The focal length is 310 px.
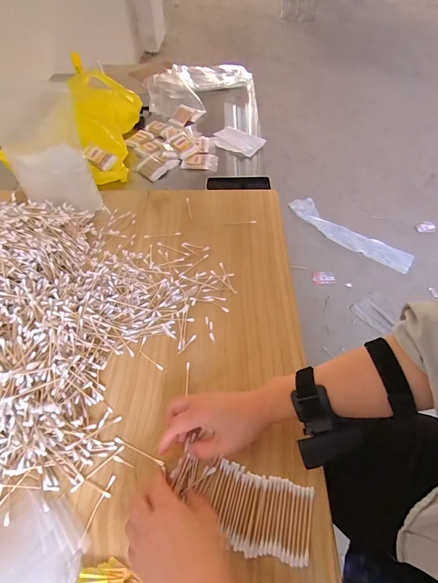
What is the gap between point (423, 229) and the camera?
4.642ft

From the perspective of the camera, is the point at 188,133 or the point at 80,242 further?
the point at 188,133

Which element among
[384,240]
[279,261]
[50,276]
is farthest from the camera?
[384,240]

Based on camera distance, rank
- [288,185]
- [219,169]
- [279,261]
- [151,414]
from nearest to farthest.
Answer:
[151,414] < [279,261] < [219,169] < [288,185]

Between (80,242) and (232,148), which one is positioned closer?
(80,242)

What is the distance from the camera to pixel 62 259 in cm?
55.0

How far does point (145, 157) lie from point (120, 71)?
0.81 m

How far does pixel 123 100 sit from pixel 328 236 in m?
0.96

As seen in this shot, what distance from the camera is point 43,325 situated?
1.383 feet

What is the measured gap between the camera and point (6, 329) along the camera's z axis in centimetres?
42.4

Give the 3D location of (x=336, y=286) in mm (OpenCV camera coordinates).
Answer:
(459, -21, 1217)

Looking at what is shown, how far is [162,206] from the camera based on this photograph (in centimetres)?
69.4

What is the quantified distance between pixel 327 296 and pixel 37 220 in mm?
981

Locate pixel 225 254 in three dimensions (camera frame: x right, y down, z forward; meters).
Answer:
(0.012, -0.073, 0.603)

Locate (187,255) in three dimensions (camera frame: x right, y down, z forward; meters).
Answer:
(-0.060, -0.068, 0.593)

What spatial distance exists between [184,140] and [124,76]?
80.9 centimetres

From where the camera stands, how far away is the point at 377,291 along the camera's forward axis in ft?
3.91

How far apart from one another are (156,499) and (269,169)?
1804 millimetres

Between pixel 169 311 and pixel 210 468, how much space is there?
0.24 meters

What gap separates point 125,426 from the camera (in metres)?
0.41

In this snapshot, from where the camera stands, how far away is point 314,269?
1270 mm

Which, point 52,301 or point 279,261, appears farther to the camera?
point 279,261

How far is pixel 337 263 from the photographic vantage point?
1281mm
